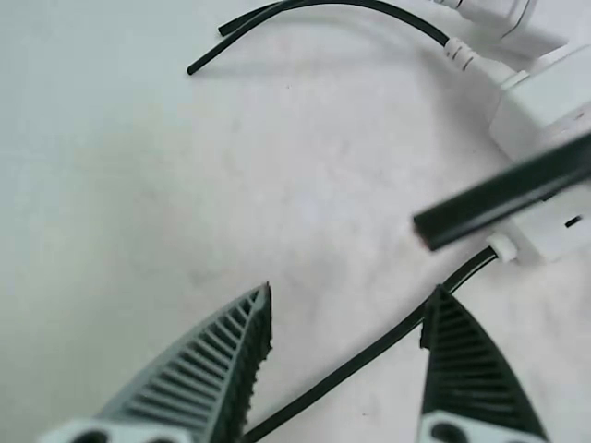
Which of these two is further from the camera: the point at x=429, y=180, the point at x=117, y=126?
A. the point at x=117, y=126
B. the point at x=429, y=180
A.
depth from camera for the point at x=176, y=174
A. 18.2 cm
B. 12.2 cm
A.
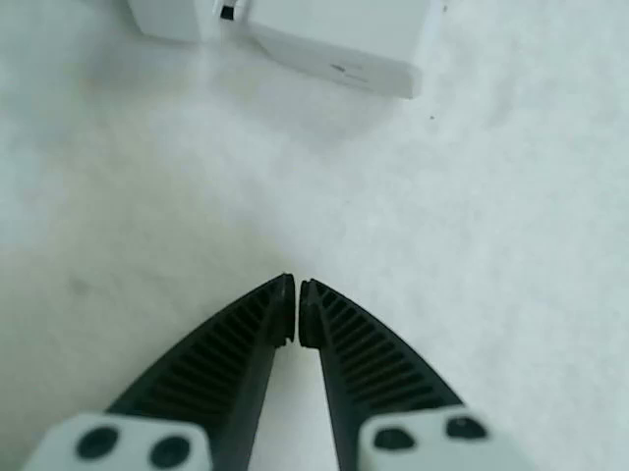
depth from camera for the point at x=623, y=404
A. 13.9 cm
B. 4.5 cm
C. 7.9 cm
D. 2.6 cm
A.
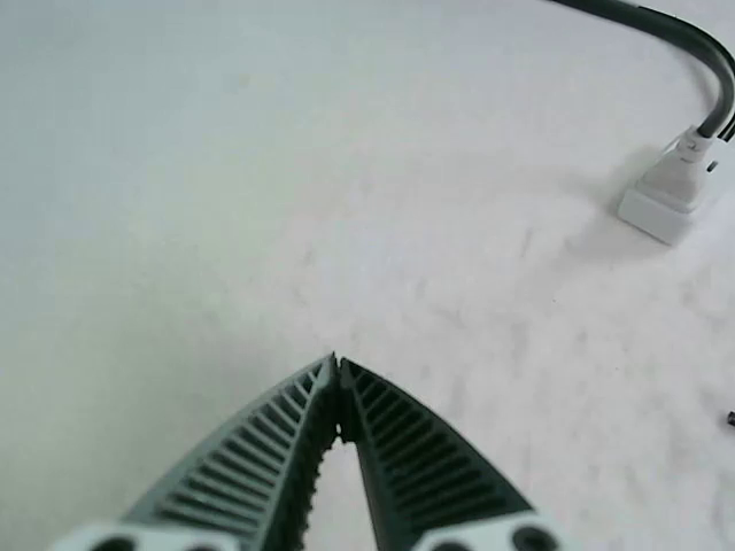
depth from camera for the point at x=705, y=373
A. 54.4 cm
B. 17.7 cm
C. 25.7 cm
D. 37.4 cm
B.
